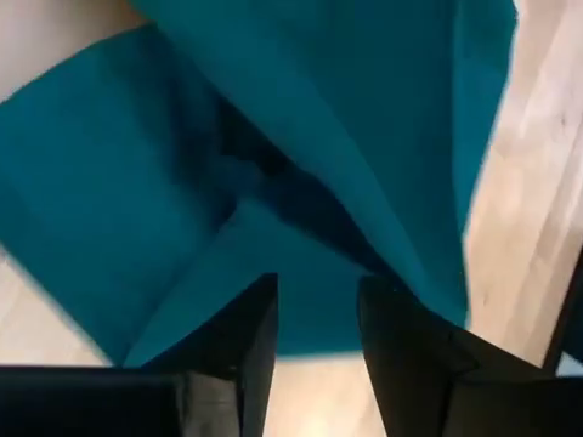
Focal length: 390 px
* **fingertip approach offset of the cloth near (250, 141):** 4.5 in
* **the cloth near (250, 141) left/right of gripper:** left
